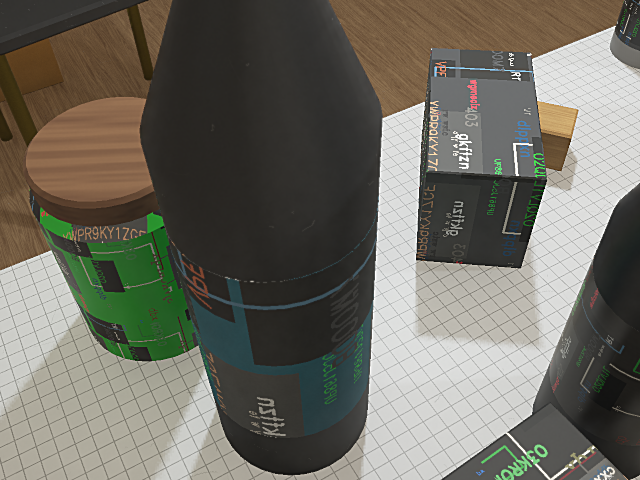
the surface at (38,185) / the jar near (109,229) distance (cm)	3.4
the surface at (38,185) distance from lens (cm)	29.6
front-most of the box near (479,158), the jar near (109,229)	jar
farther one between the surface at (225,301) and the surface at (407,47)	surface at (407,47)
